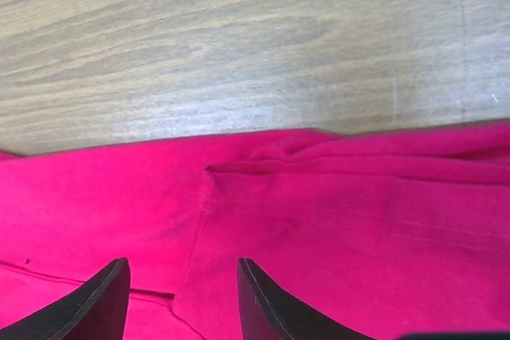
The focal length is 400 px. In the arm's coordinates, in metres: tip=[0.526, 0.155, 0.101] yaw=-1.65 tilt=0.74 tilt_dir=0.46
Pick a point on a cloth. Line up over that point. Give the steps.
Cloth: pixel (388, 230)
Spot straight below the gripper: (241, 221)
Gap right in the image ≈ 0.071 m
Gap up in the image ≈ 0.003 m
Image right, in the arm's axes = (cos(yaw), sin(yaw)) = (cos(-1.65), sin(-1.65)) = (-0.079, -0.997)
Image up, in the arm's axes = (-sin(yaw), cos(yaw)) = (0.997, -0.079)
Move = gap right * image right + gap up * image up = 0.071 * (-0.079, -0.997) + 0.003 * (0.997, -0.079) = (-0.003, -0.071) m
Goal = tip + move = (0.526, 0.155) + (-0.003, -0.071) = (0.523, 0.084) m
Distance to move = sqrt((-0.003)^2 + (-0.071)^2) = 0.071 m
Lined up to begin with (within 0.02 m)? 0.071 >= 0.02, so no
